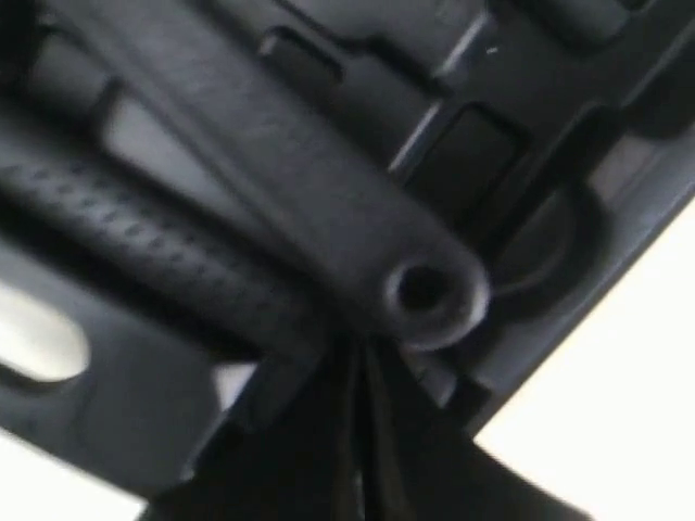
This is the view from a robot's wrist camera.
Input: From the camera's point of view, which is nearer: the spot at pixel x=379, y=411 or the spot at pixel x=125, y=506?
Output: Closer: the spot at pixel x=379, y=411
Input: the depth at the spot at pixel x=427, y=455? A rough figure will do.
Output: Around 70 millimetres.
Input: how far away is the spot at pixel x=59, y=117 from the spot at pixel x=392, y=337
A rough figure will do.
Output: It's about 85 millimetres.
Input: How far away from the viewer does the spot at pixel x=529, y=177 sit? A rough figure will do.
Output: It's about 115 millimetres away.
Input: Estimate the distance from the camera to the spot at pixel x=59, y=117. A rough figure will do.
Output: I'd say 116 millimetres.
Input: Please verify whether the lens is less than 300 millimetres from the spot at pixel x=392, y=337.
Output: yep
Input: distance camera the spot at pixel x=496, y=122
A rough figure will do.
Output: About 113 millimetres.
